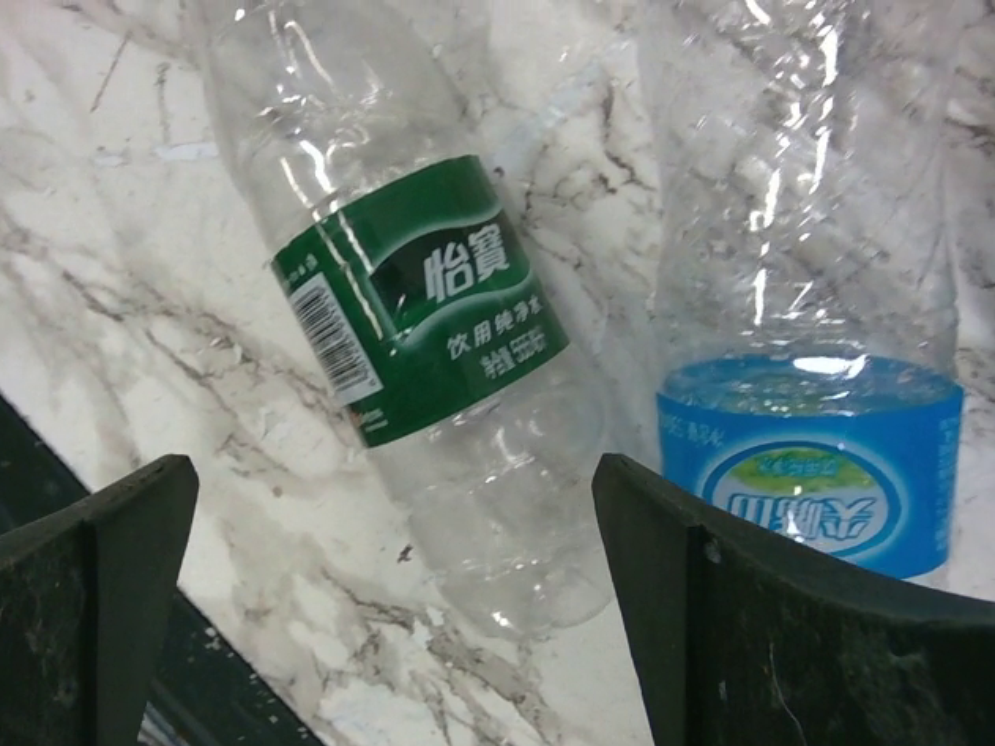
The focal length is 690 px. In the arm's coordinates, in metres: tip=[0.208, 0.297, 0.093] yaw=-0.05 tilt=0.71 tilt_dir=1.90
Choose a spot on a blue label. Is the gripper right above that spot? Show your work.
Blue label: pixel (836, 477)
Where the gripper would land: (413, 444)
Error right in the image ≈ 0.091 m
Error up in the image ≈ 0.000 m
Image right, in the arm's axes = (cos(yaw), sin(yaw)) = (cos(-0.05), sin(-0.05)) = (0.999, -0.050)
Image up, in the arm's axes = (-sin(yaw), cos(yaw)) = (0.050, 0.999)
Move = error right × image right + error up × image up = 0.091 × (0.999, -0.050) + 0.000 × (0.050, 0.999) = (0.091, -0.005) m
New position = tip + move = (0.208, 0.297) + (0.091, -0.005) = (0.299, 0.292) m
Distance to move = √(0.091² + (-0.005)²) = 0.091 m
Lined up (within 0.02 m)? 0.091 ≥ 0.02, so no
